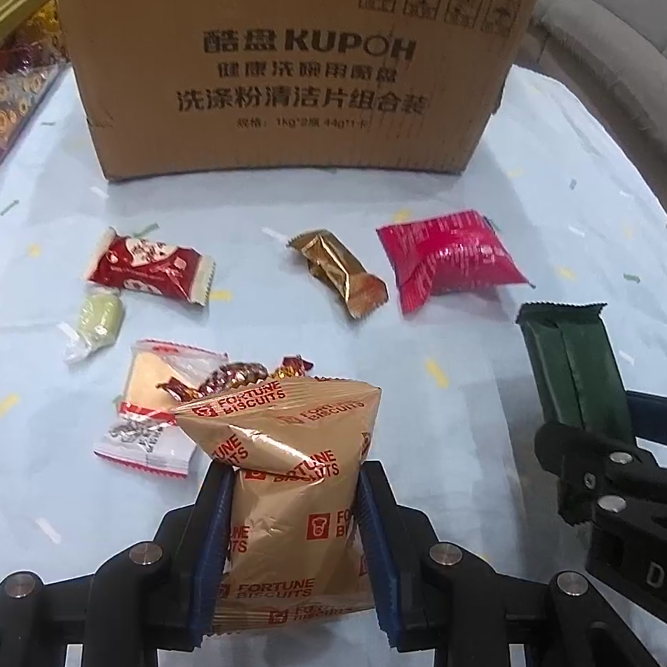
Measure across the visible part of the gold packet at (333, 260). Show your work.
True size ≈ 5.3 cm
Edges: (306, 231), (377, 309)
Size in pixels = sqrt((377 - 306)^2 + (309 - 231)^2) = 105 px
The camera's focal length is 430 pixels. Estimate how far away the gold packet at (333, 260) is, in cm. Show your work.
Distance = focal length * true size / size in pixels = 430 * 5.3 / 105 = 21.7 cm
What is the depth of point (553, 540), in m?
0.162
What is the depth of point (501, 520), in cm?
16.6
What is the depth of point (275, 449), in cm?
10.6
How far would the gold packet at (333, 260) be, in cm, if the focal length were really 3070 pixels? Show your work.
Distance = focal length * true size / size in pixels = 3070 * 5.3 / 105 = 155.0 cm
